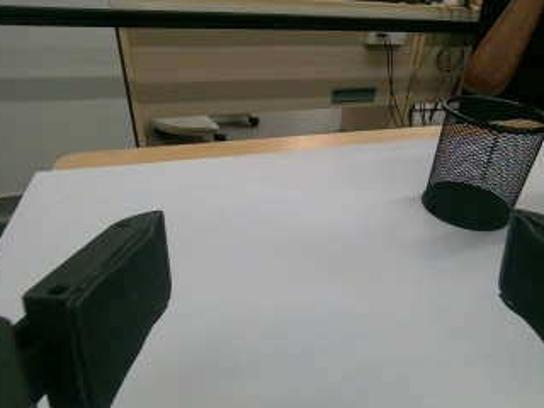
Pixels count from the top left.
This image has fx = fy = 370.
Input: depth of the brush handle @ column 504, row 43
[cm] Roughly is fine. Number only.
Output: 24
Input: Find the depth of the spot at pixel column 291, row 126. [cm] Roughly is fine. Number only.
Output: 224
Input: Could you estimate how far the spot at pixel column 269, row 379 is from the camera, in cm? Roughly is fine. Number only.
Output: 20
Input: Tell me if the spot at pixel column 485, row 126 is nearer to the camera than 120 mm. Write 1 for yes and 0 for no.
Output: 0
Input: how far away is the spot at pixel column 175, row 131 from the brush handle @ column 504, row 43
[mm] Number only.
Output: 1831
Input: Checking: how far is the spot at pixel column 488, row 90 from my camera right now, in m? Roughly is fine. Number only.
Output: 0.25
